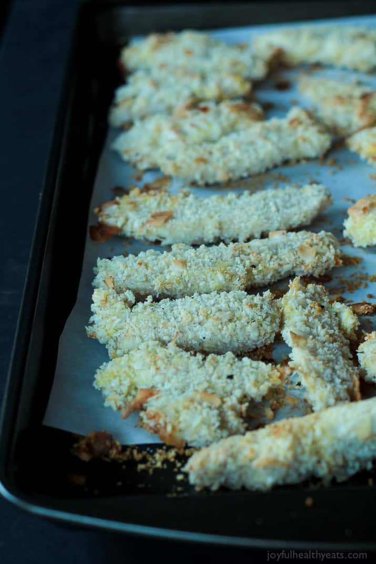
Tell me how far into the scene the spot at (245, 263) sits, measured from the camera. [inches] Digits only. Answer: 20.0
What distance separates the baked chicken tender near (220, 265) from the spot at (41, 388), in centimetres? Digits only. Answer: 11.2
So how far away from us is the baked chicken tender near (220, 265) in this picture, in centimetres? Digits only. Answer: 50.4
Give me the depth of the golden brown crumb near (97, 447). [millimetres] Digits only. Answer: 431
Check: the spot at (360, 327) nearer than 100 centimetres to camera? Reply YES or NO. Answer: YES.
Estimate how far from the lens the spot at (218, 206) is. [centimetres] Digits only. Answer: 54.5
